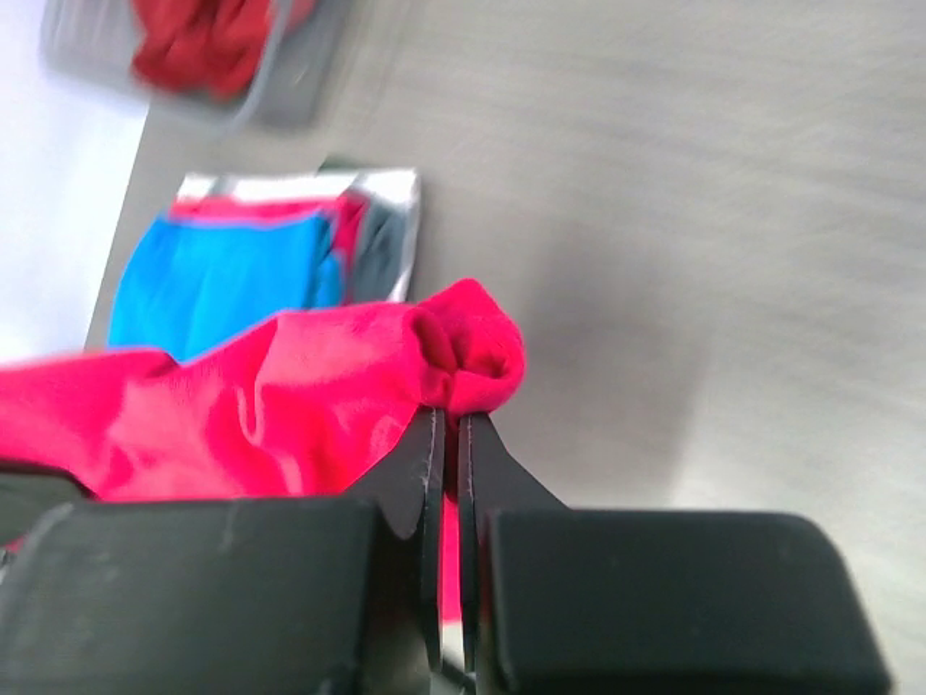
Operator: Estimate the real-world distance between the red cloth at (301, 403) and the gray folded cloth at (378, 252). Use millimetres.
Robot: 272
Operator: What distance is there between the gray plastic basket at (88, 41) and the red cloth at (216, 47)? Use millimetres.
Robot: 157
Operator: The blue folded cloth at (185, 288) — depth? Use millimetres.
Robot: 449
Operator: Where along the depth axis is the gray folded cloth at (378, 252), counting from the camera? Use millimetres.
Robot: 412
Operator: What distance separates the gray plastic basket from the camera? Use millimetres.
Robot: 544
